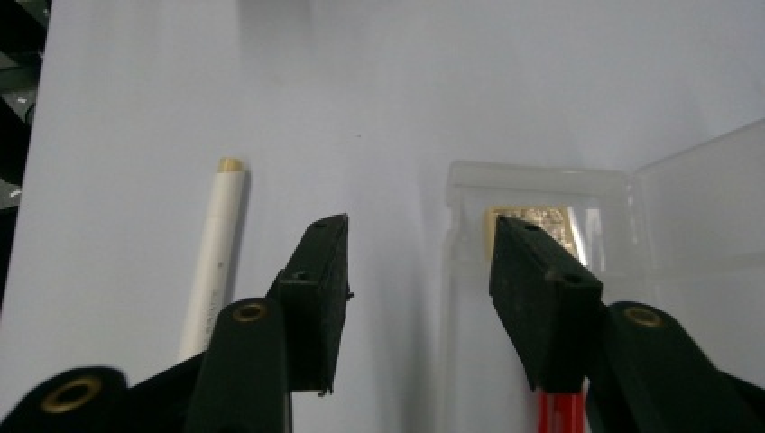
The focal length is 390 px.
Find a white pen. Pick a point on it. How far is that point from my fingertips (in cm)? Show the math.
Where the fingertips would meet: at (412, 239), depth ≈ 11.2 cm
White pen: at (211, 275), depth ≈ 15.6 cm
Ahead = object depth − fingertip depth = 15.6 − 11.2 = 4.4 cm
Right of the fingertips ≈ -7.7 cm
Down from the fingertips ≈ 1.7 cm
Total distance = √(ahead² + right² + down²) = √(4.4² + (-7.7)² + 1.7²) = 9.0 cm
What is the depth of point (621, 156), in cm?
18.1
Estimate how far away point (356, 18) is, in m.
0.215
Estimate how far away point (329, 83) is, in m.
0.200
